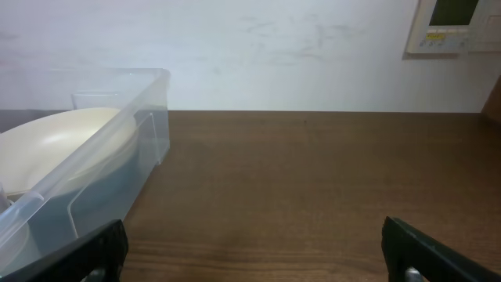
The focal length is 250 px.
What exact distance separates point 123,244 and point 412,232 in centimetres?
10.1

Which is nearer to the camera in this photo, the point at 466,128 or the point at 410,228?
the point at 410,228

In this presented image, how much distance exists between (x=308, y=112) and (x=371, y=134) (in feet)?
0.515

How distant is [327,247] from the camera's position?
0.288 metres

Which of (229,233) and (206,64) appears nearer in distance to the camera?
(229,233)

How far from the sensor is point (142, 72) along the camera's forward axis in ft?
1.390

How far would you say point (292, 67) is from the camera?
1.901 feet

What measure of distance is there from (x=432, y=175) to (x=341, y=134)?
17.0 cm

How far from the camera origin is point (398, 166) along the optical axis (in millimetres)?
426

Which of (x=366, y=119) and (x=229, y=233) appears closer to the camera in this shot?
(x=229, y=233)

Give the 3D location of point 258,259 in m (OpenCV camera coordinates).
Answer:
(0.010, 0.128, 0.275)

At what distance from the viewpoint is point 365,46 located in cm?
55.1

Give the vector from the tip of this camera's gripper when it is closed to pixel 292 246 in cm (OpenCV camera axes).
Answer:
(5.0, 8.6, 19.4)

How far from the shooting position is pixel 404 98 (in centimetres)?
60.7

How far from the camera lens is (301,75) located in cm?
58.7

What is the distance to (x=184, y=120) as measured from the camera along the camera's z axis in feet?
1.904

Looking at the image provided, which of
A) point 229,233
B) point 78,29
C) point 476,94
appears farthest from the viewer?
point 476,94

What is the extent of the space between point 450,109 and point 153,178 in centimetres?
69.5

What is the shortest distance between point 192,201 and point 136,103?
0.150 metres

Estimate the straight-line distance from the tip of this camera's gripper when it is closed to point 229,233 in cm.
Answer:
22.5

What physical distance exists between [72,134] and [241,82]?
35.1cm

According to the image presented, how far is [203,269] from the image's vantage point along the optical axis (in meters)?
0.264

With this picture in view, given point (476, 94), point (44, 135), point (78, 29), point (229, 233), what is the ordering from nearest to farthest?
point (229, 233)
point (44, 135)
point (78, 29)
point (476, 94)

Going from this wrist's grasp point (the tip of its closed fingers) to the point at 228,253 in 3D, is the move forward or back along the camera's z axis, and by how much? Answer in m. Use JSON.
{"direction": "forward", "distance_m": 0.185}

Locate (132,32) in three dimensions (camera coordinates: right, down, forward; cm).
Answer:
(-25.1, -23.5, 54.8)

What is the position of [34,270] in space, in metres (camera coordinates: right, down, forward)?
(-0.052, 0.032, 0.061)

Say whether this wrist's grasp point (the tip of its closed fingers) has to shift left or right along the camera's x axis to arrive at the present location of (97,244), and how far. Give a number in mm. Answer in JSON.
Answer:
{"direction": "left", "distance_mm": 48}
